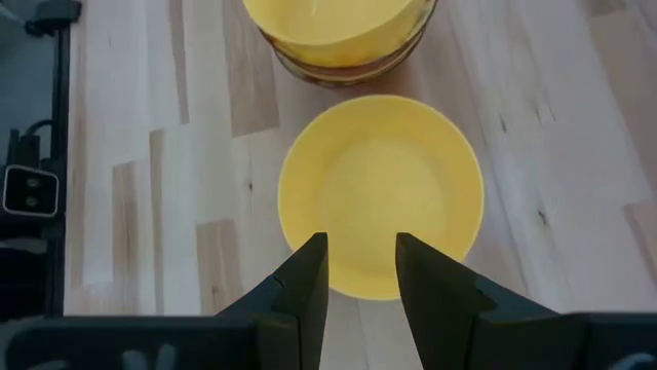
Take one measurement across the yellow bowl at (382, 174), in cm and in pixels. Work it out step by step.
Real size ≈ 11.8 cm
Opposite edges: (291, 245), (467, 143)
Size in the image = sqrt((467 - 291)^2 + (245 - 143)^2) = 203 px
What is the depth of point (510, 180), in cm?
25.3
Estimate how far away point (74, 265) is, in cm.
31.5
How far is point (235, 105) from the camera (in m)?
0.314
